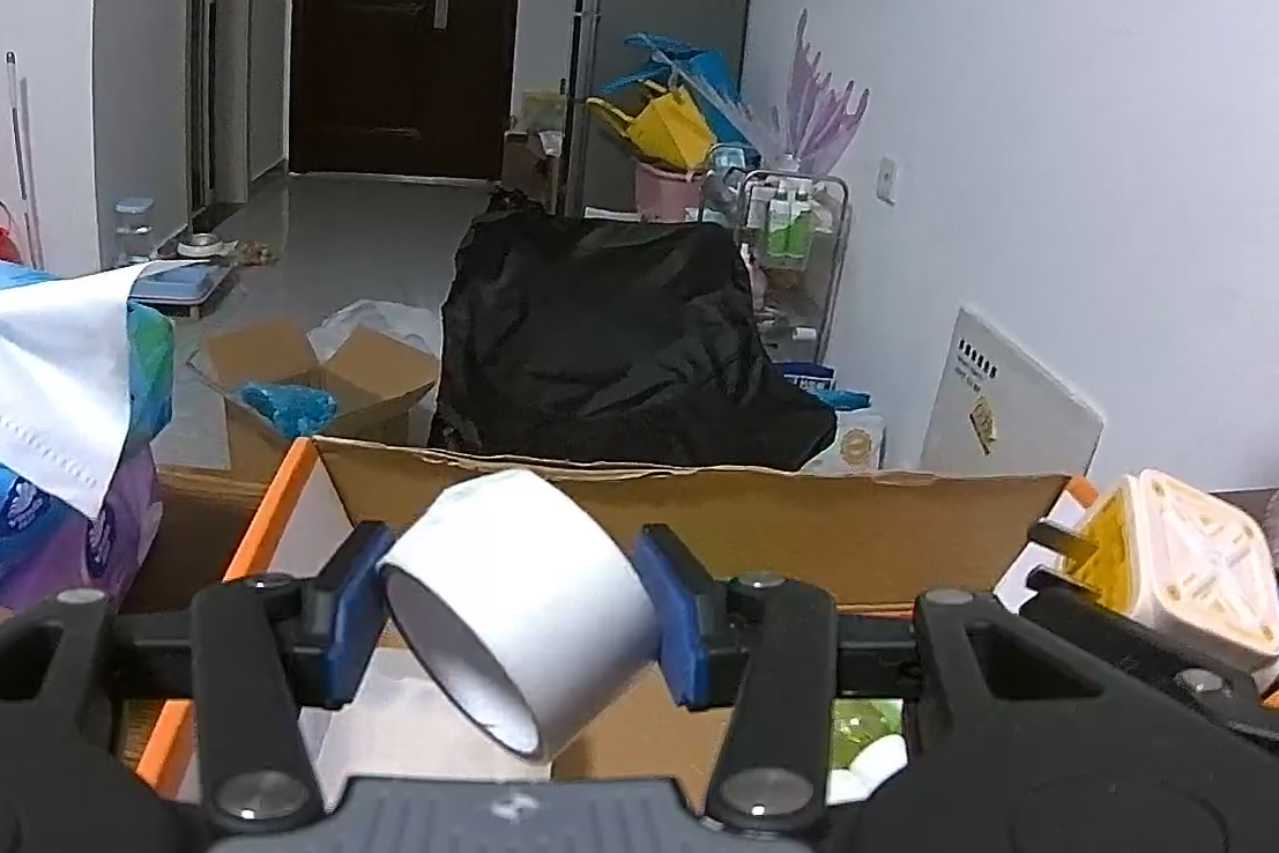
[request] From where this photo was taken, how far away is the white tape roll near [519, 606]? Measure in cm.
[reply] I'd say 11.5 cm.
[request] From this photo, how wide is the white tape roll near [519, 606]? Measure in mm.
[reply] Probably around 40 mm.
